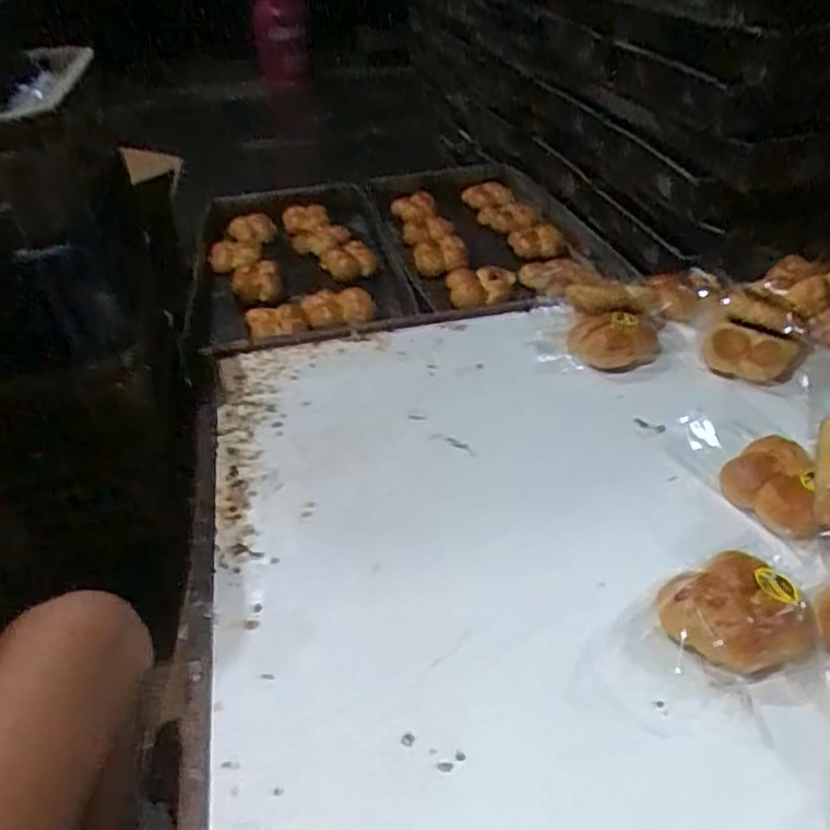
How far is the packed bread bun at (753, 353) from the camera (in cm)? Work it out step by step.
Edges: (701, 341), (796, 367)
Actual size ≈ 12.9 cm
Size in the image = √((796 - 701)² + (367 - 341)²) = 98 px
Focal length ≈ 690 px
Distance = focal length × actual size / size in the image = 690 × 12.9 / 98 = 90.8 cm
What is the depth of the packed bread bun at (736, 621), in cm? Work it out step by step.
Edges: (656, 613), (813, 614)
Actual size ≈ 13.3 cm
Size in the image = √((813 - 656)² + (614 - 613)²) = 157 px
Distance = focal length × actual size / size in the image = 690 × 13.3 / 157 = 58.5 cm
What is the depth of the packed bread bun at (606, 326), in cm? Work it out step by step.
Edges: (565, 338), (658, 338)
Actual size ≈ 13.0 cm
Size in the image = 658 - 565 = 93 px
Distance = focal length × actual size / size in the image = 690 × 13.0 / 93 = 96.5 cm
